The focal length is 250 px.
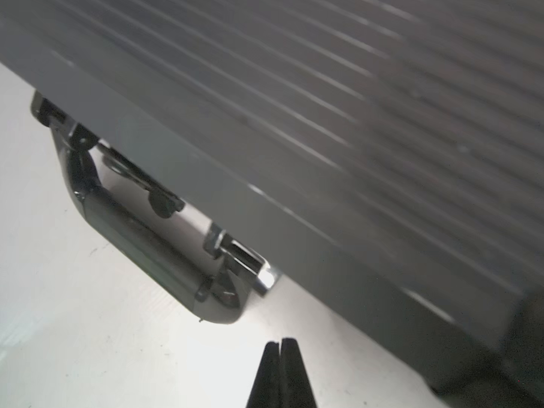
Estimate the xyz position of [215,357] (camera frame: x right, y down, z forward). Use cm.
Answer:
(-3.4, 8.5, 14.7)

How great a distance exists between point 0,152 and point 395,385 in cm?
31.3

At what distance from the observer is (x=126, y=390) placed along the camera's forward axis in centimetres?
14.8

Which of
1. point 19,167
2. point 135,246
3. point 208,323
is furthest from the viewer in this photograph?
point 19,167

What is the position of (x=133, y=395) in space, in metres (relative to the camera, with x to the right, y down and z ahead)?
(-0.085, 0.109, 0.147)

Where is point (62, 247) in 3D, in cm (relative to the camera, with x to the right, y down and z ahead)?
(-14.8, 2.9, 16.7)

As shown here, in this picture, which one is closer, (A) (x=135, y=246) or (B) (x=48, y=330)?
(A) (x=135, y=246)

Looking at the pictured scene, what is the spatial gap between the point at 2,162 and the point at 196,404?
0.224 m

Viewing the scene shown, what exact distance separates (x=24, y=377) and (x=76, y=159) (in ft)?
0.474

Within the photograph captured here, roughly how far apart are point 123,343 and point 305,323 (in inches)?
4.55

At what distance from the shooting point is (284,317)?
0.147 metres

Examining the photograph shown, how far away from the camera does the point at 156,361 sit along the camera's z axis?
149mm

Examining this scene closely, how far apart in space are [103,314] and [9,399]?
8.2cm

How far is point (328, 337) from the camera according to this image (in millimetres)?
143

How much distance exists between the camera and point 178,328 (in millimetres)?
151

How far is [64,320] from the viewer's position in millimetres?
159

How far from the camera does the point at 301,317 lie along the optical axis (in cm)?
14.6

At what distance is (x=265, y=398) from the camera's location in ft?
0.224

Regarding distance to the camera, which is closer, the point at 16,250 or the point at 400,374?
the point at 400,374

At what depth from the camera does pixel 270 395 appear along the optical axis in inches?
2.71

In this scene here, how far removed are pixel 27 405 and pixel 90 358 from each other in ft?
0.170

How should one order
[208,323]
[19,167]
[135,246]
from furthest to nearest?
[19,167], [208,323], [135,246]
